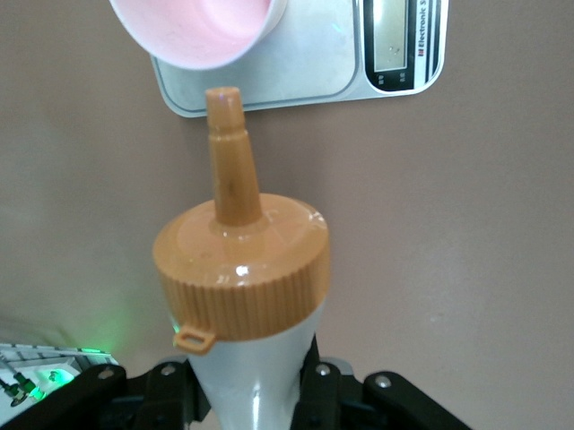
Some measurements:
(1) If you measured from the camera, would the point at column 222, row 235 or the point at column 63, row 27 be closer? Answer in a sentence.
Solution: The nearer to the camera, of the point at column 222, row 235 and the point at column 63, row 27, is the point at column 222, row 235.
(2) Camera distance of the point at column 241, row 220? Answer in a sentence.
Solution: Relative to the camera, the point at column 241, row 220 sits at a depth of 8.6 centimetres.
(3) Depth-wise, which is further back, the point at column 249, row 331 or the point at column 510, row 26? Answer in a sentence.
Solution: From the camera's viewpoint, the farther of the point at column 249, row 331 and the point at column 510, row 26 is the point at column 510, row 26.
(4) Looking at this photo, what's the depth of the point at column 439, row 109? Answer in a sentence.
Solution: Along the camera's viewing axis, the point at column 439, row 109 is 26.3 centimetres out.
